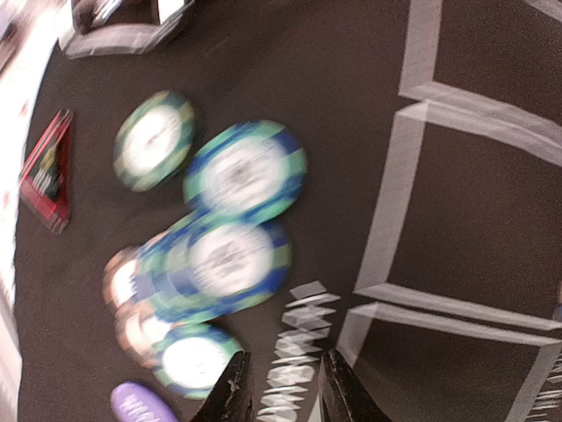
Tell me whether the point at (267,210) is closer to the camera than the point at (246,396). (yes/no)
No
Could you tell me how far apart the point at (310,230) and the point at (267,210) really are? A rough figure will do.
Approximately 2 centimeters
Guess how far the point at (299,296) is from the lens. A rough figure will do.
Approximately 11 centimeters
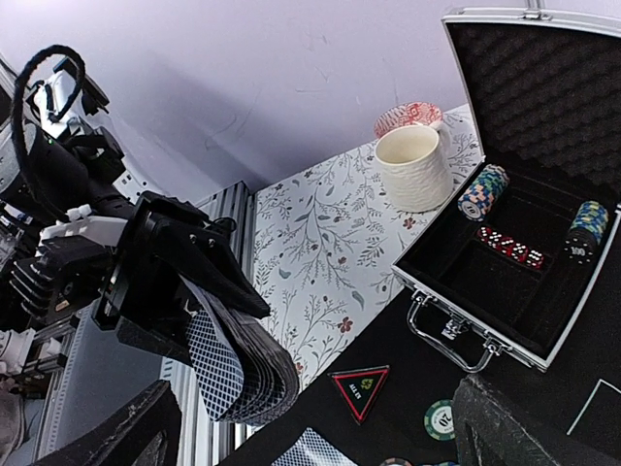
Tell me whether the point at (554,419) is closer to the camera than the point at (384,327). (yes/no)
Yes
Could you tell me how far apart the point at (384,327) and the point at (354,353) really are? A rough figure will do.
Approximately 4 centimeters
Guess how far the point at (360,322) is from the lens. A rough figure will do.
Approximately 37 centimeters
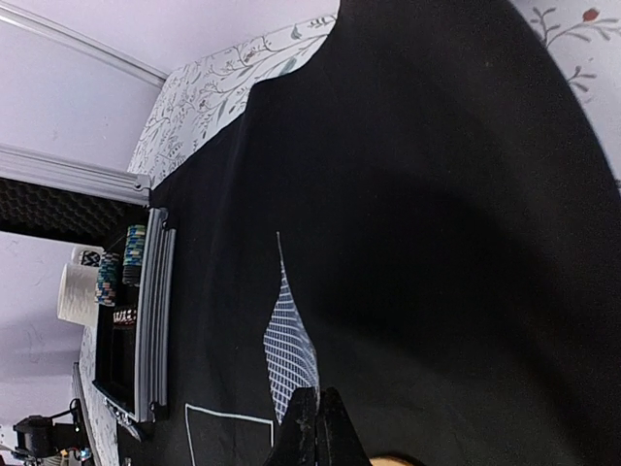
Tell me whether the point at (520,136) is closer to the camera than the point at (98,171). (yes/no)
Yes
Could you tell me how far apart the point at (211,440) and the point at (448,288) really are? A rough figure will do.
Approximately 20 centimeters
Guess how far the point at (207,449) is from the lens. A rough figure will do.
Approximately 20 centimeters
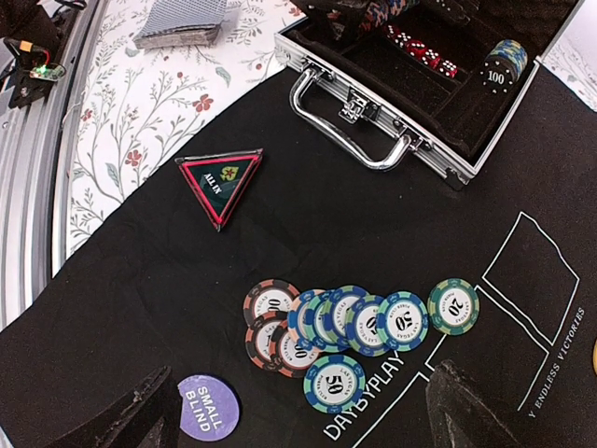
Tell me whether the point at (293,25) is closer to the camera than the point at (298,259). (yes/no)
No
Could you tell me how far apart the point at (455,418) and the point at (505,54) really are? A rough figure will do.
Approximately 32 centimeters
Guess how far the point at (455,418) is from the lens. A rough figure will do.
Approximately 7 centimeters
